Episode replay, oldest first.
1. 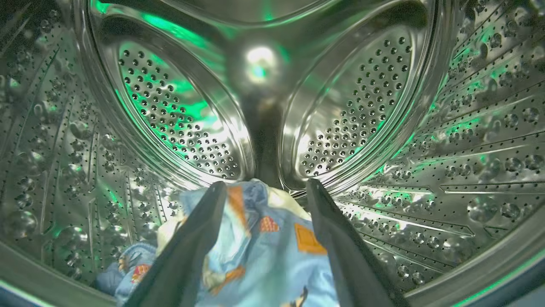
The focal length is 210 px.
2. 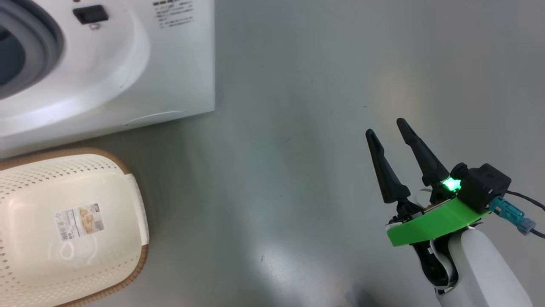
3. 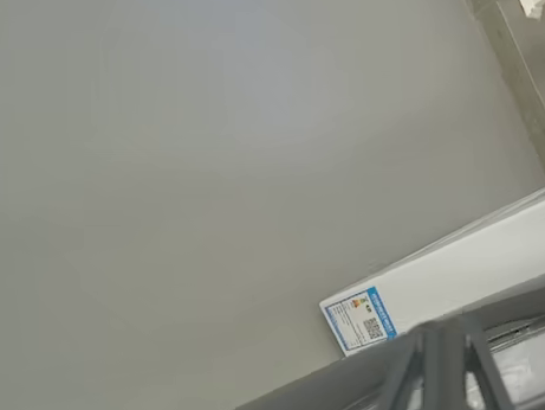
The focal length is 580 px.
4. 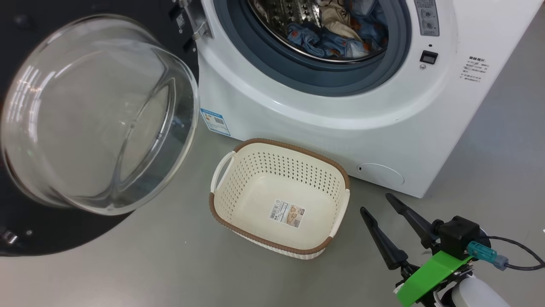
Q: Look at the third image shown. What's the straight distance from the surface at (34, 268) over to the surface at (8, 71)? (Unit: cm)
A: It comes to 18.3 cm.
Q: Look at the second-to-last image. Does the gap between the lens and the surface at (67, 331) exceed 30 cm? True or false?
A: true
